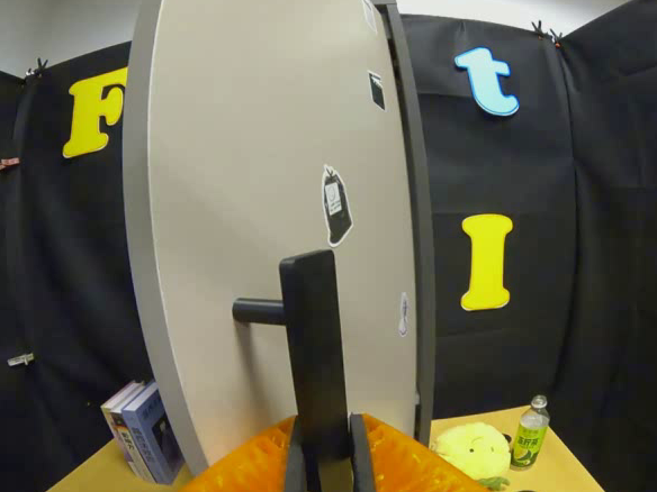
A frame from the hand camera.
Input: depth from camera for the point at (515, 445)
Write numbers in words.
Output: fifty-five centimetres
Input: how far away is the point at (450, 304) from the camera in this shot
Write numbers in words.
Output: one hundred one centimetres
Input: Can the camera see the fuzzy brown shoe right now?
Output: nope
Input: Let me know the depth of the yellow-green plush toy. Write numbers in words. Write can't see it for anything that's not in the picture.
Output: sixty centimetres
